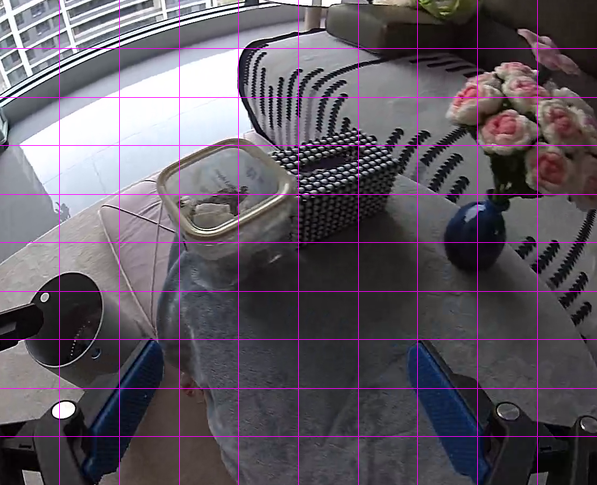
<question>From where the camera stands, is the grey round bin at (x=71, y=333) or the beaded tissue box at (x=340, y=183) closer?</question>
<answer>beaded tissue box</answer>
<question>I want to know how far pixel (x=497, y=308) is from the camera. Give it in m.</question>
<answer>0.454</answer>
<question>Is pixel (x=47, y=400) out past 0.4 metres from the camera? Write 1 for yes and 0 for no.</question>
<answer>1</answer>
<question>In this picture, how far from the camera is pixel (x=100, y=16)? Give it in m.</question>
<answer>1.751</answer>
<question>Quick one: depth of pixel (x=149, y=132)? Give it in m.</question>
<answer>1.422</answer>
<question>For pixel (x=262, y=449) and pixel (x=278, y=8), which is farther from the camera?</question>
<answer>pixel (x=278, y=8)</answer>
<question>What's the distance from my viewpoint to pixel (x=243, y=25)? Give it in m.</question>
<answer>2.368</answer>
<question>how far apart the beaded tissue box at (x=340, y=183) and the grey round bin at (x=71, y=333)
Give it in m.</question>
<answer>0.784</answer>
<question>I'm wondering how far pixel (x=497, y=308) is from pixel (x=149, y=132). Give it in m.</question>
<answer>1.555</answer>
